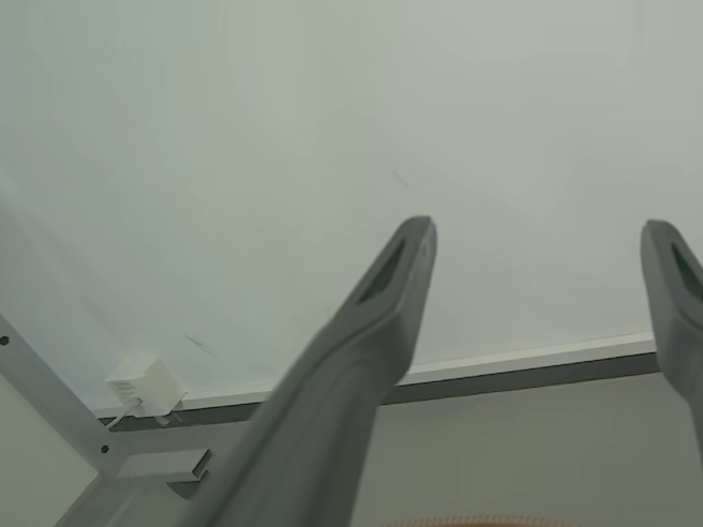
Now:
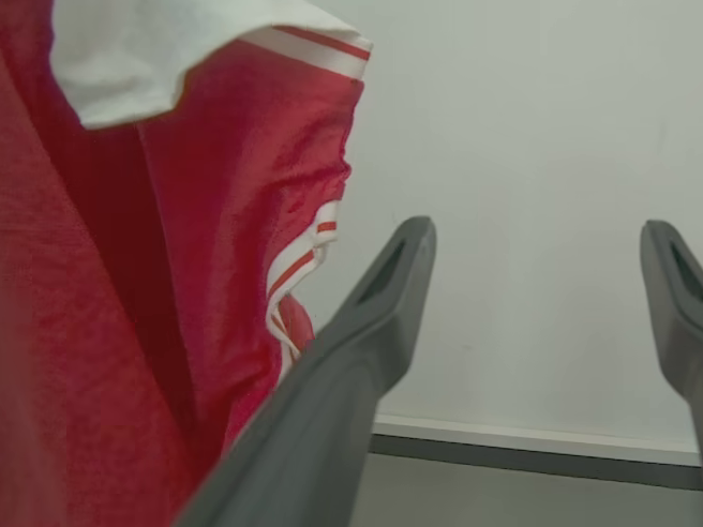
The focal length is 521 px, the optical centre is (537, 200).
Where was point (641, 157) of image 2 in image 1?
[622, 42]
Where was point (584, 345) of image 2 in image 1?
[611, 250]
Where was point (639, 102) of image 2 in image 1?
out of view
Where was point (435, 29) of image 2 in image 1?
out of view
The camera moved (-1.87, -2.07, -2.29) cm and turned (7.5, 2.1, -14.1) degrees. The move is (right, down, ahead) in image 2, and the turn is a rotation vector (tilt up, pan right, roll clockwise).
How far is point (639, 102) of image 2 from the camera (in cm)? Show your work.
In image 1: out of view, so can't triangulate
Depth by eye ≈ 55.2 cm
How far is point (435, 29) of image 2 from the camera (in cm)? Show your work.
In image 1: out of view, so can't triangulate
Depth by eye ≈ 57.2 cm
